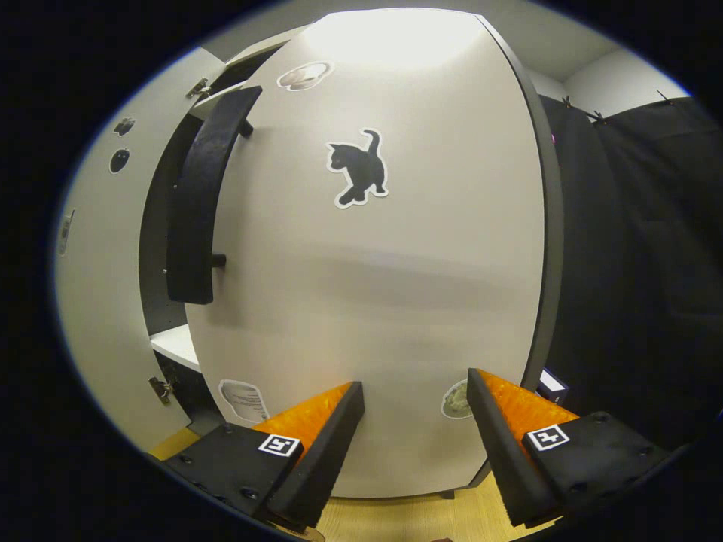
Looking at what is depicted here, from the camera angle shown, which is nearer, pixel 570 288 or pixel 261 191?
pixel 261 191

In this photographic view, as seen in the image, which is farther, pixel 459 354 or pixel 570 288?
pixel 570 288

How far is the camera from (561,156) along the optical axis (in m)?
0.527

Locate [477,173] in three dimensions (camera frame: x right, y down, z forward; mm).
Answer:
(76, -78, 138)

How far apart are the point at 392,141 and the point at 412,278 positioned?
0.105 metres

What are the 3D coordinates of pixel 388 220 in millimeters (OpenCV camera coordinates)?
(16, -35, 142)

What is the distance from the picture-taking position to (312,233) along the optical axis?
144 millimetres

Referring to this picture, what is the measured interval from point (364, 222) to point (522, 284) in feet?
0.394

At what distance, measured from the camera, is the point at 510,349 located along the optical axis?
145 mm

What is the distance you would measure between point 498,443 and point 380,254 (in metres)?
0.130

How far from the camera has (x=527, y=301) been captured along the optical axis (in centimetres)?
14.3

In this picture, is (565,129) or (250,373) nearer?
(250,373)

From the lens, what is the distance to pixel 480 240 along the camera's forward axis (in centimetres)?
14.1

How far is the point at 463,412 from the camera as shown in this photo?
0.150 meters

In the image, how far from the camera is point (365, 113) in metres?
0.137

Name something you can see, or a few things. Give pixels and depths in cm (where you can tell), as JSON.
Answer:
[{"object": "dark handle", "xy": [199, 203]}, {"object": "black cat sticker", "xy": [358, 167], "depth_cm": 14.0}]

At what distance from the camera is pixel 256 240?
0.145 m

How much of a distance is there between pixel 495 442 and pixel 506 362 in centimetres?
9.8
